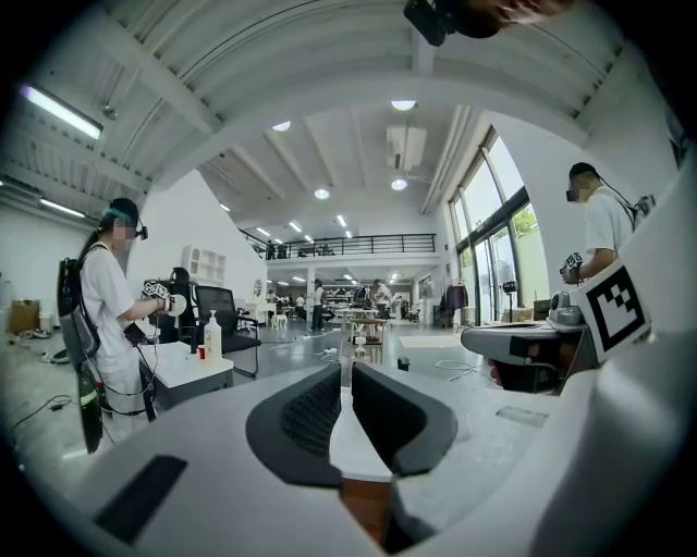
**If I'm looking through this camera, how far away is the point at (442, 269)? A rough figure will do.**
Roughly 5.4 m.

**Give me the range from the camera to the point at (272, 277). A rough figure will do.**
Somewhere near 6.7 m.

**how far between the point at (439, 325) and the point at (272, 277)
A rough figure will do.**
It comes to 6.7 m.

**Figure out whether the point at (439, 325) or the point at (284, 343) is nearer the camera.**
The point at (284, 343) is closer to the camera.

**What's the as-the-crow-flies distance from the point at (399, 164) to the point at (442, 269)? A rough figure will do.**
About 3.8 m apart.

